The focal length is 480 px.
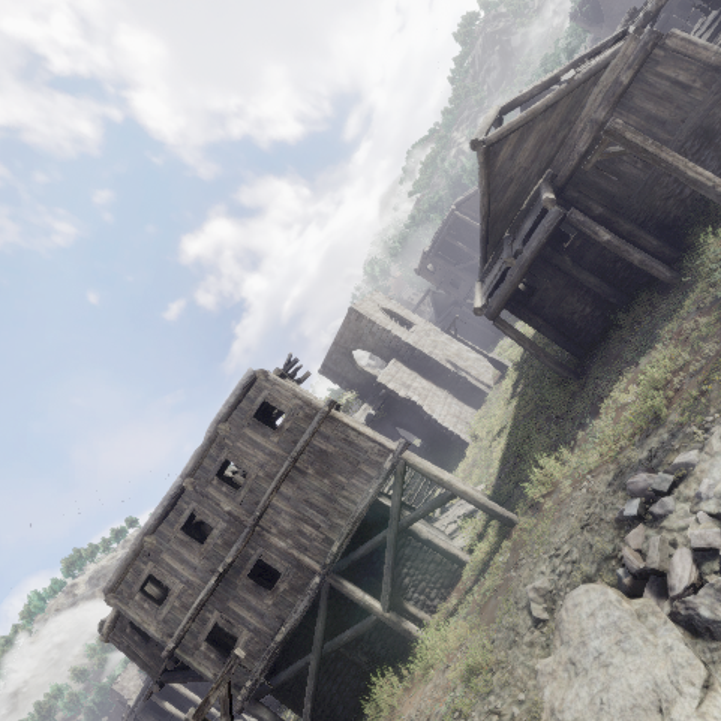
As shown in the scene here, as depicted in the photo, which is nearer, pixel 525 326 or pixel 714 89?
pixel 714 89

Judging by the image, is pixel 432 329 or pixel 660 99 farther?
pixel 432 329

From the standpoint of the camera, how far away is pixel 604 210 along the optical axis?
16.7 meters

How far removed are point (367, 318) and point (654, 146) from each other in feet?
79.1

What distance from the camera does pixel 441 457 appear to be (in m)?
33.0

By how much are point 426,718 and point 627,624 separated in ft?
21.5

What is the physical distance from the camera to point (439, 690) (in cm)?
1190

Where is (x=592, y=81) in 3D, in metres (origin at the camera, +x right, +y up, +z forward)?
(7.37, 8.75, 15.66)

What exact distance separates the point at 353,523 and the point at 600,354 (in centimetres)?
1076

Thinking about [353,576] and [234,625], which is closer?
[234,625]

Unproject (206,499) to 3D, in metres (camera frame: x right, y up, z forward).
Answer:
(-5.18, -4.74, 16.02)

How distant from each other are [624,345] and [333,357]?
2267cm

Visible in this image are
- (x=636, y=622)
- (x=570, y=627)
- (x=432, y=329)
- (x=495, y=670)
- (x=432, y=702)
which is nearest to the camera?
(x=636, y=622)

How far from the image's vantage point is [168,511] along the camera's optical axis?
52.5ft

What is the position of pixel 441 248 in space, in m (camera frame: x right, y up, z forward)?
(8.17, 11.08, 48.75)

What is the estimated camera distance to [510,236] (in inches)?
733

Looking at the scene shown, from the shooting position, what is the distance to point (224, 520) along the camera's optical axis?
1583 centimetres

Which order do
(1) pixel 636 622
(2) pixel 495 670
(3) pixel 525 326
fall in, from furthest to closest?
(3) pixel 525 326
(2) pixel 495 670
(1) pixel 636 622

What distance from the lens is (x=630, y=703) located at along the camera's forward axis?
6.34 m

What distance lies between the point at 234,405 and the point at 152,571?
6.08 m

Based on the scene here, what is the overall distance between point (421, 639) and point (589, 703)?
328 inches

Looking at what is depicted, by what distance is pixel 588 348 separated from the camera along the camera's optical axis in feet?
62.6

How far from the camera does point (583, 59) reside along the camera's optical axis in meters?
19.1
